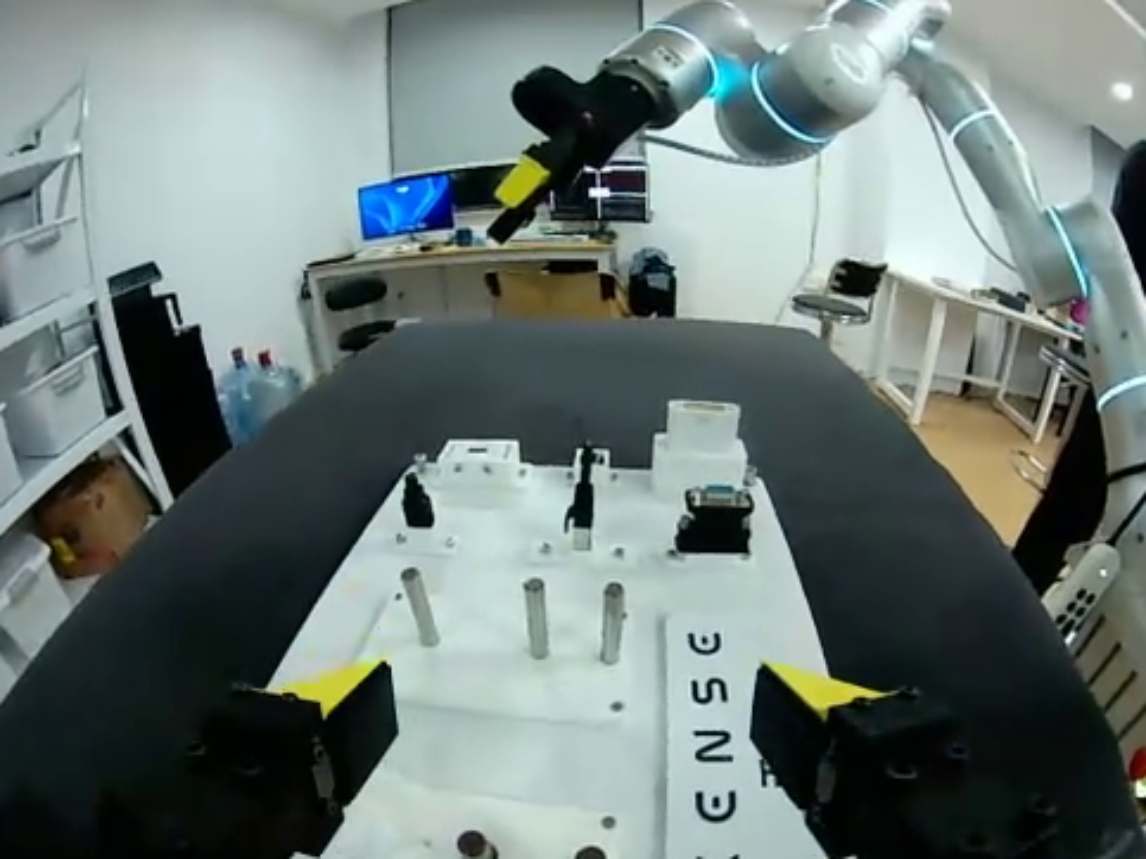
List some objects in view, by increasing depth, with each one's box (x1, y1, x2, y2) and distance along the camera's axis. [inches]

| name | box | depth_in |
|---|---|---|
| metal peg | [522, 577, 550, 660] | 7.4 |
| metal peg | [401, 567, 441, 648] | 7.6 |
| water bottle | [216, 346, 254, 446] | 64.6 |
| water bottle | [249, 349, 301, 432] | 66.0 |
| black office chair | [790, 259, 887, 346] | 71.6 |
| black office chair | [323, 278, 399, 354] | 78.7 |
| white desk | [304, 240, 617, 373] | 91.2 |
| computer monitor | [358, 173, 456, 242] | 103.1 |

